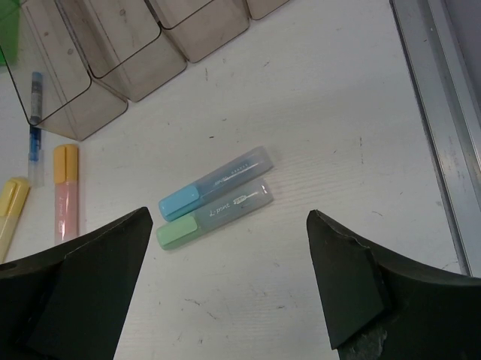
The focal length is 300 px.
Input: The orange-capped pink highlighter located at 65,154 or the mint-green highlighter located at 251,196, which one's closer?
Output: mint-green highlighter
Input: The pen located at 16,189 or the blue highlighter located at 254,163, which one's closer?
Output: blue highlighter
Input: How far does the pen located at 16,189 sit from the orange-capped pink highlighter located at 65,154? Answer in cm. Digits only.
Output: 7.5
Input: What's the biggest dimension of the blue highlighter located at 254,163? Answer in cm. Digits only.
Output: 11.5
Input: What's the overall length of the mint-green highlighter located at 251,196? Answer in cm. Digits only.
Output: 11.7
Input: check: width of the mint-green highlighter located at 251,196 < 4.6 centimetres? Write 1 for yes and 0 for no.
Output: 1
